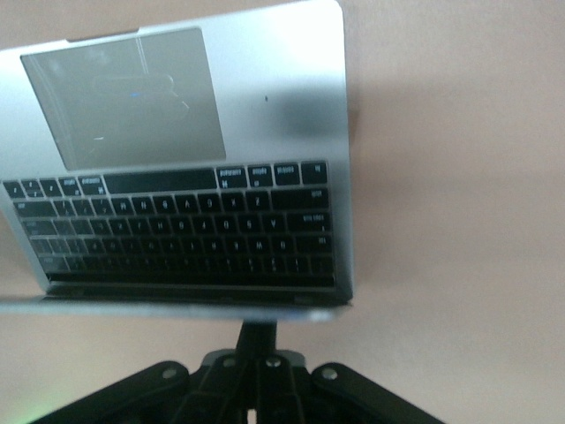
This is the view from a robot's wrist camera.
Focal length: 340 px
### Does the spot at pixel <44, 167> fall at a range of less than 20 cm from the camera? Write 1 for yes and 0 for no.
0

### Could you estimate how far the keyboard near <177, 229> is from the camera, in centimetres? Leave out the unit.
27

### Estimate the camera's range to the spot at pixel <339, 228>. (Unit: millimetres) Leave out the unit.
247

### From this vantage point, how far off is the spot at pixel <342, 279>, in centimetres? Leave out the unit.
27

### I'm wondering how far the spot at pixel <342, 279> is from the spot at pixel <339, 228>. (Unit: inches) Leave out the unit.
2

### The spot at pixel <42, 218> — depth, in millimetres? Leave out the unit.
296

